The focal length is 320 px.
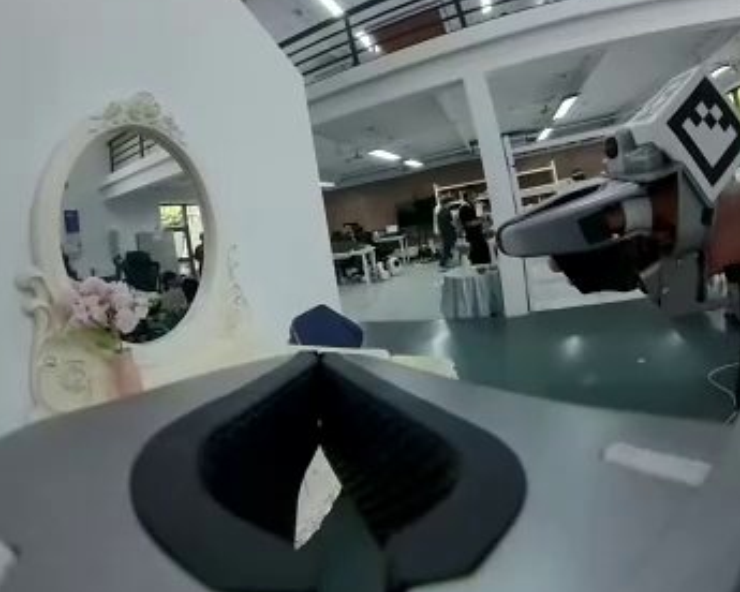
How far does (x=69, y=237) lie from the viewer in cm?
51.7

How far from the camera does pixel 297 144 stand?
1385 millimetres

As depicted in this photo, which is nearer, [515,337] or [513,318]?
[515,337]

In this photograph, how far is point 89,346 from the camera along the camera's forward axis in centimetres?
55.3

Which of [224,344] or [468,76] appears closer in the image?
[224,344]

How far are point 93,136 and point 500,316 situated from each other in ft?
10.824

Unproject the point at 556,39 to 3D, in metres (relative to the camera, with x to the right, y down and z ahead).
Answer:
(1.858, -2.191, 2.235)

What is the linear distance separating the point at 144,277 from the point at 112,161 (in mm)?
313

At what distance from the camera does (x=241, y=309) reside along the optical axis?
3.298 feet

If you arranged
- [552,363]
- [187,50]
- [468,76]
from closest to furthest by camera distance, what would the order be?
[187,50] → [552,363] → [468,76]

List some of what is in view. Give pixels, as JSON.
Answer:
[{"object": "mirror", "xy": [127, 228]}]

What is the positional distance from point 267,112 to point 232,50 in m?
0.298

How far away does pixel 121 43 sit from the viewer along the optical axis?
0.516 metres

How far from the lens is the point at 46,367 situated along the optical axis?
479 millimetres

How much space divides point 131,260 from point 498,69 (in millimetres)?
3331

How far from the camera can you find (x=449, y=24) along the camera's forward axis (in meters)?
2.627

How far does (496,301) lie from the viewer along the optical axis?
319.9 centimetres

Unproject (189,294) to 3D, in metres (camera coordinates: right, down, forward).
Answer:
(-0.517, 0.017, 0.864)
